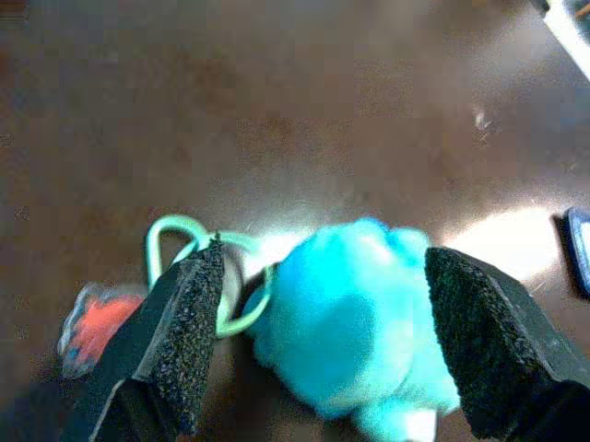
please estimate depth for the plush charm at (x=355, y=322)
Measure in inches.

I'd estimate 4.4 inches.

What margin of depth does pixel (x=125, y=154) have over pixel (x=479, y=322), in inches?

About 2.6 inches further away.

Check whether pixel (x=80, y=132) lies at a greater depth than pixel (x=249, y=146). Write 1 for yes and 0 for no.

0

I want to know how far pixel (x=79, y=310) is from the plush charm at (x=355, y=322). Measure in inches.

That's roughly 3.2 inches.

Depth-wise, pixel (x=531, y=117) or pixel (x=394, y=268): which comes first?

That's pixel (x=394, y=268).

